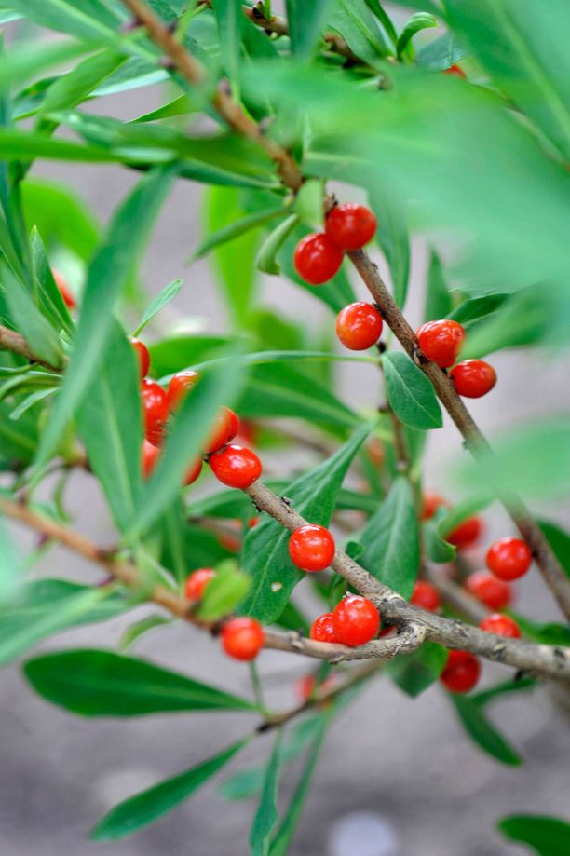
In the real world, how wide is the cluster of red berries at pixel x=216, y=443? [cm] Tell me briefly.
Answer:
Around 1.6 cm across.
Tell me the distance from the camera to the green leaf at pixel x=105, y=300. [cm] Tell me briefly.
Answer:
Looks like 17.8 cm.
Length of the blurred green leaf at pixel x=121, y=685 (longest side)? [cm] Answer in a sentence.
Answer:
That's around 4.8 cm.
In the real world, how wide is the blurred green leaf at pixel x=121, y=685? [cm] Tell me briefly.
Answer:
1.2 cm
Estimate the physical length of the cluster of red berries at pixel x=216, y=443 from the picture. [cm] Answer in a sentence.
Answer:
My estimate is 2.8 cm.
